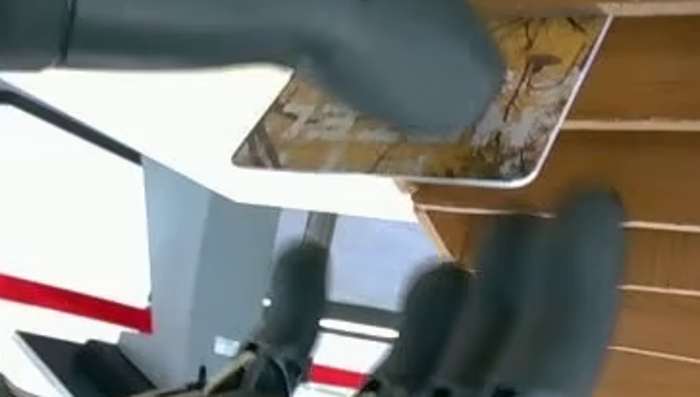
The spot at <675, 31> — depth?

Close to 16 cm.

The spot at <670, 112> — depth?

Close to 15 cm.

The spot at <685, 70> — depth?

Close to 15 cm.

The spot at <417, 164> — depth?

Close to 13 cm.

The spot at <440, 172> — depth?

Close to 13 cm.

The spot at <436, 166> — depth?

Close to 13 cm.

